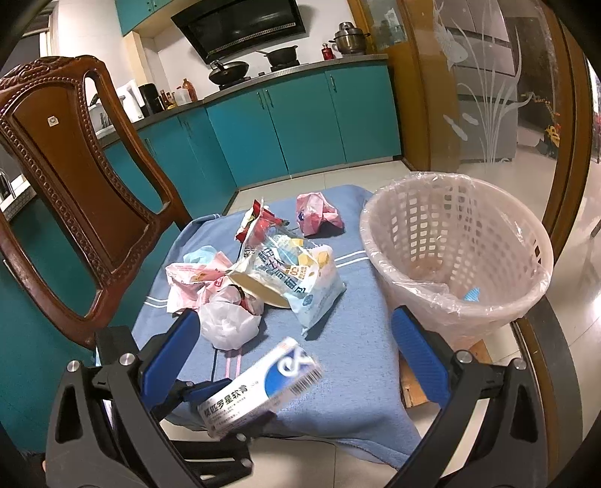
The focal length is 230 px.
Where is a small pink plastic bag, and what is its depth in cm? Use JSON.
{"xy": [314, 210], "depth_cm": 34.6}
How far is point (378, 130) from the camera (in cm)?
135.2
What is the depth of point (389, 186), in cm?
33.4
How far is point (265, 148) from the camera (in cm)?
149.8
